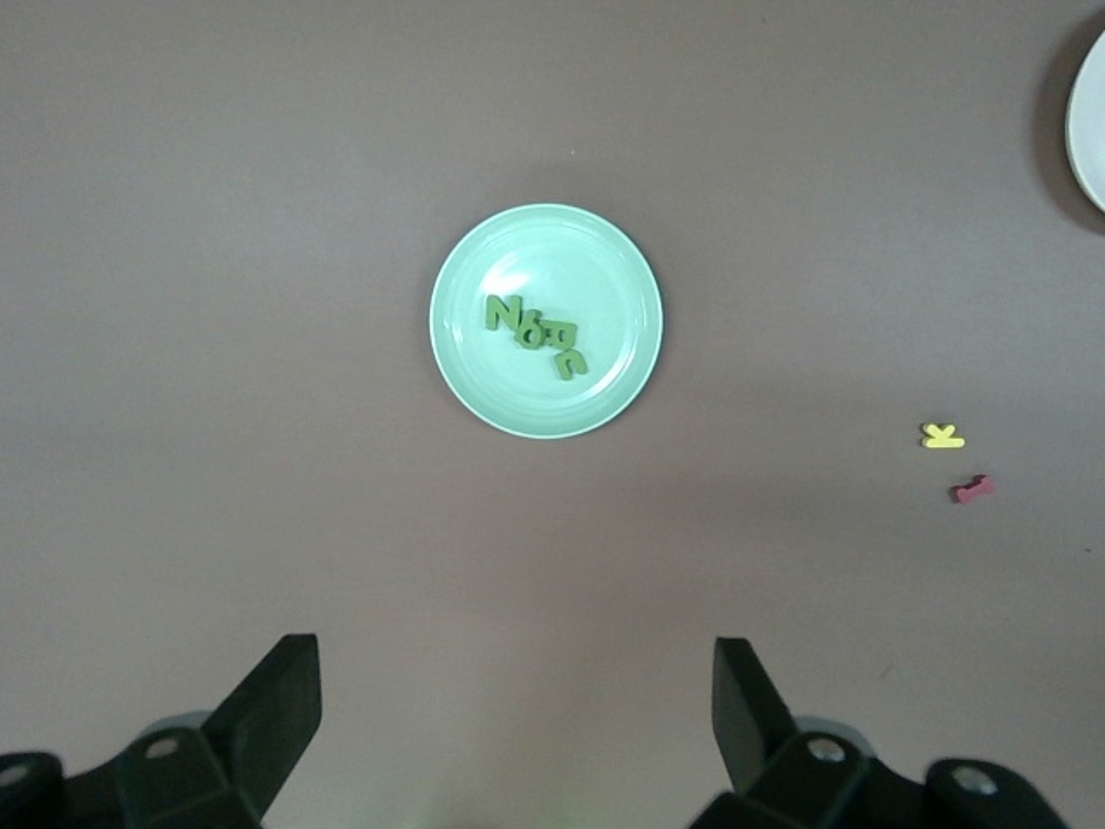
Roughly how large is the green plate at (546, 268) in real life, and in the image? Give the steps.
True span ≈ 19.9 cm
Edges: (546, 204), (546, 437)
Span in the image = 437 - 204 = 233 px
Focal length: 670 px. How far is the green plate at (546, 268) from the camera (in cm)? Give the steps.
Depth = focal length * true span / span in the image = 670 * 19.9 / 233 = 57.2 cm
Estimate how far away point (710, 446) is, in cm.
61.2
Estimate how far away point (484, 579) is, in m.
0.64
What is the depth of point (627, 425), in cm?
61.1
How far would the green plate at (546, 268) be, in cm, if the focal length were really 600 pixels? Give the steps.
Depth = focal length * true span / span in the image = 600 * 19.9 / 233 = 51.2 cm
